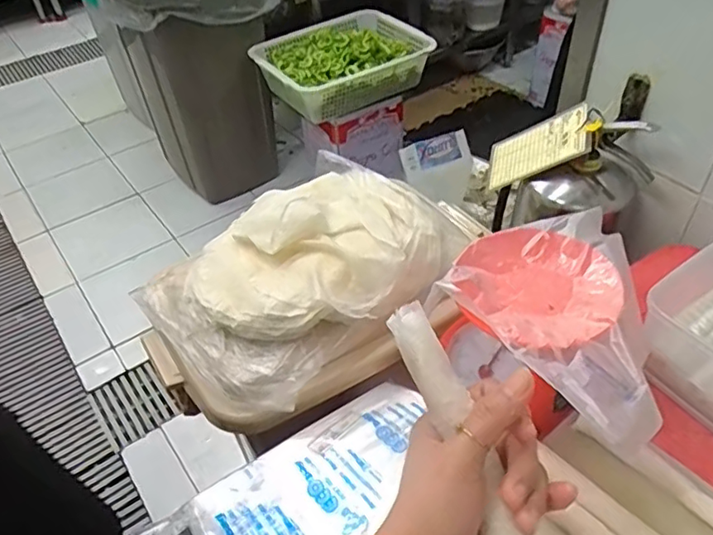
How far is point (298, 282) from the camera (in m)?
0.711
